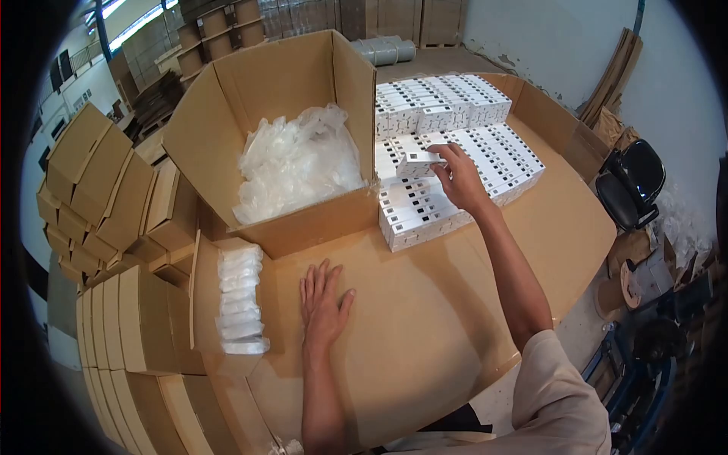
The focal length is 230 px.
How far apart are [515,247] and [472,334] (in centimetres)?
20.8

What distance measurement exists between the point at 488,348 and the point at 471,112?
0.618m

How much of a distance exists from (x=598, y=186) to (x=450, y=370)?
5.594 feet

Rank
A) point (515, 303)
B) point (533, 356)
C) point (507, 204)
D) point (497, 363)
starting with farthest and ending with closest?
1. point (507, 204)
2. point (497, 363)
3. point (515, 303)
4. point (533, 356)

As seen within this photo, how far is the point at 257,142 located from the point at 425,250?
0.446 metres

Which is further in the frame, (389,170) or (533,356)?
(389,170)

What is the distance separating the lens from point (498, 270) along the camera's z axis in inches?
13.62

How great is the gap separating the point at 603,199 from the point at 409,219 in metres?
1.606

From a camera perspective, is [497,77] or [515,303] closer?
[515,303]

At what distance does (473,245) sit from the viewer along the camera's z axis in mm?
521

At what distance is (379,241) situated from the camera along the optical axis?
20.42 inches

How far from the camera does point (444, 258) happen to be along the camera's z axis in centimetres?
50.2

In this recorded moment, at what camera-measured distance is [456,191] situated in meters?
0.374

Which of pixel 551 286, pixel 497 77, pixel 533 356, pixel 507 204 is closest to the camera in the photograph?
pixel 533 356

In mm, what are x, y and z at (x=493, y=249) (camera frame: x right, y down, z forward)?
(189, 61, 350)

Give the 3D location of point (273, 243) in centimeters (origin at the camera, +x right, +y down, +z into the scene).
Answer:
(-20.8, 6.1, 42.1)

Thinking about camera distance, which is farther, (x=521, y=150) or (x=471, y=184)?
(x=521, y=150)

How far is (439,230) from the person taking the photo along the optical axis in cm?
51.2

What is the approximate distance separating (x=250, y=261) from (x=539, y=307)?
50.9 centimetres

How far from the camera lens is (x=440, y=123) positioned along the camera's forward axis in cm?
59.1

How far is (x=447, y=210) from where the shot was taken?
18.90 inches

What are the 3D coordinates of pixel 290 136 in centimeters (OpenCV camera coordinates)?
(-21.2, -17.8, 50.4)

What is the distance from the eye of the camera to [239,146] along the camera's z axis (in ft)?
1.521
